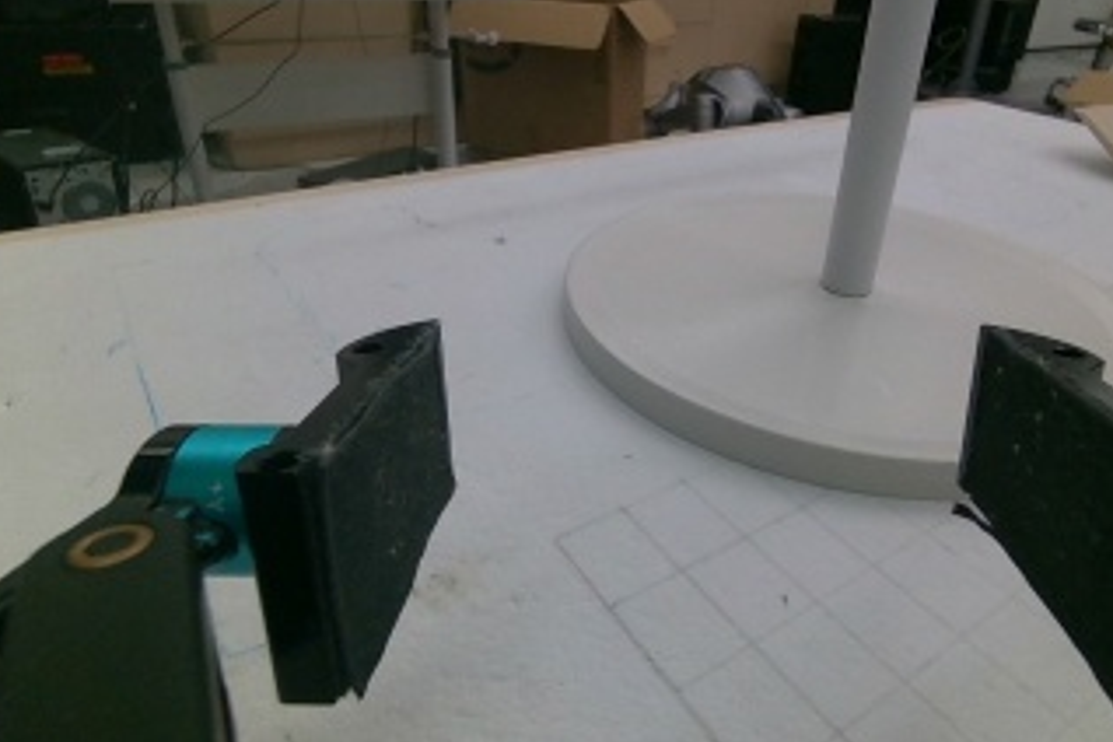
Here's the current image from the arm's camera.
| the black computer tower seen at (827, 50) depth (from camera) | 289.8 cm |
